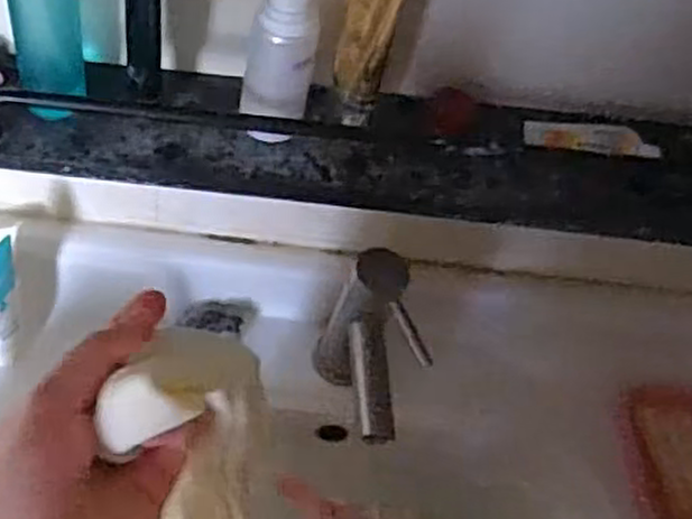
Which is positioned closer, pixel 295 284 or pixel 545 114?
pixel 545 114

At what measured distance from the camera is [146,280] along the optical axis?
800 mm

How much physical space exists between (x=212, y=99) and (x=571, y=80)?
250 millimetres

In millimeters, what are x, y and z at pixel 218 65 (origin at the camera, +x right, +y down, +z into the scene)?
(-94, -143, 600)

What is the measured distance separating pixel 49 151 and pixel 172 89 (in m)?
0.102

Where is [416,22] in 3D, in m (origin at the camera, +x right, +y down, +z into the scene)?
(0.047, -0.164, 0.586)

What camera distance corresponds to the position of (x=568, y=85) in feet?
2.023

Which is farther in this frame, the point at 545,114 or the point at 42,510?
the point at 545,114

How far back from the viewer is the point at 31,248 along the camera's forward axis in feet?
2.541

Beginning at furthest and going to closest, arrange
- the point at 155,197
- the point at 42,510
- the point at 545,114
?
1. the point at 155,197
2. the point at 545,114
3. the point at 42,510

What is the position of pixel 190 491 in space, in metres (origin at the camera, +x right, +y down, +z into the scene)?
(-0.072, 0.105, 0.382)

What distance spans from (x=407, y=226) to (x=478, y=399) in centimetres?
18.8

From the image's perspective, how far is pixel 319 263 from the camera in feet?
2.694

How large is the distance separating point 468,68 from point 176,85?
208 mm

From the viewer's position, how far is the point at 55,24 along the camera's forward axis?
50.7 centimetres

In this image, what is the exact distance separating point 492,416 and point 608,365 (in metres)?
0.123

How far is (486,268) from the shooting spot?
873 mm

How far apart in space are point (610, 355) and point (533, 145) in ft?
1.151

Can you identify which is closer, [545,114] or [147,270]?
[545,114]

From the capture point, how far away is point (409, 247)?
0.840 metres

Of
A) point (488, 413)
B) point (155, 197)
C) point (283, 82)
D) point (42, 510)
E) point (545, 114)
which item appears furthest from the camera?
point (488, 413)

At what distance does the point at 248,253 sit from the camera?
816 mm

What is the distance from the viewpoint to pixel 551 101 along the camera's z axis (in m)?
0.622
